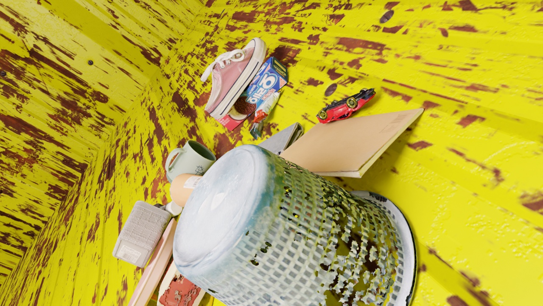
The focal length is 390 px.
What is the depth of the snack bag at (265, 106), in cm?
86.1
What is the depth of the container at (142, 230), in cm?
89.6
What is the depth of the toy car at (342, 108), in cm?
62.2
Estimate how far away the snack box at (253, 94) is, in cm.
93.9
